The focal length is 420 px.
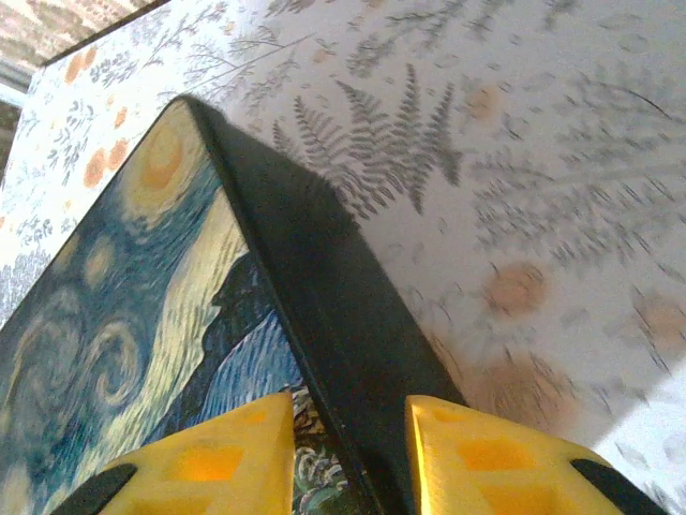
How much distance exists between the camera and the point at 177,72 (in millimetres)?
335

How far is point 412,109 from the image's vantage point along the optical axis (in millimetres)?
196

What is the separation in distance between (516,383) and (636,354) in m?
0.038

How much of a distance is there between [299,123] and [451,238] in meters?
0.119

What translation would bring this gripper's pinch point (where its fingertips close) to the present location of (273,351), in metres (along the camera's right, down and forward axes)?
(-0.020, -0.011, 0.016)

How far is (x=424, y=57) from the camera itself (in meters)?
0.198

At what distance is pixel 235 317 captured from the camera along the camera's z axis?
12.0 centimetres

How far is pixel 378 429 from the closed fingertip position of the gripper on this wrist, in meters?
0.017

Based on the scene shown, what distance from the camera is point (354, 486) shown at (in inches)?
3.56

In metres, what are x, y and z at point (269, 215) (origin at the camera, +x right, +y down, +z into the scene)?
(-0.026, -0.014, 0.140)

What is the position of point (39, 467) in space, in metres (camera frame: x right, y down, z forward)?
(-0.119, 0.081, 0.161)

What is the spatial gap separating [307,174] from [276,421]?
0.538 ft

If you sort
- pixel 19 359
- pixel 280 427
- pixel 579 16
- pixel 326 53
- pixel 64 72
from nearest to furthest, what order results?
pixel 280 427 < pixel 579 16 < pixel 19 359 < pixel 326 53 < pixel 64 72

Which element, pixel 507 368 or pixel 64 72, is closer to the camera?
pixel 507 368

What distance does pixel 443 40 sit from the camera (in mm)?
194

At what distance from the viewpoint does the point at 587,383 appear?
0.135 m

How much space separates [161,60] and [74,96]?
6.97 inches

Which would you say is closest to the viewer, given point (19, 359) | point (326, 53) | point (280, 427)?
point (280, 427)

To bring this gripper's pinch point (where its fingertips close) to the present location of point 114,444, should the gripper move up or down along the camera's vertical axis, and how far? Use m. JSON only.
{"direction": "down", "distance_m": 0.027}

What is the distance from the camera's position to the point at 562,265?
14.6 centimetres

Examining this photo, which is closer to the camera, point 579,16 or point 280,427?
point 280,427

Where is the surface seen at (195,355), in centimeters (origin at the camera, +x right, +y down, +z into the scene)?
(-4.5, 3.0, 12.5)

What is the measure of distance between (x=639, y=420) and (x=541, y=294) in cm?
4.7

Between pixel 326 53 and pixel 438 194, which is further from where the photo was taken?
pixel 326 53

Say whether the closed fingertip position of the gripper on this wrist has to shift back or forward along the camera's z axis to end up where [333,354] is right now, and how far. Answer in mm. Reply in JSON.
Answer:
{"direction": "forward", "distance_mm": 21}

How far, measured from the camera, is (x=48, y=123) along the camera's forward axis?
19.29 inches

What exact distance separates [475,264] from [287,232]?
0.074m
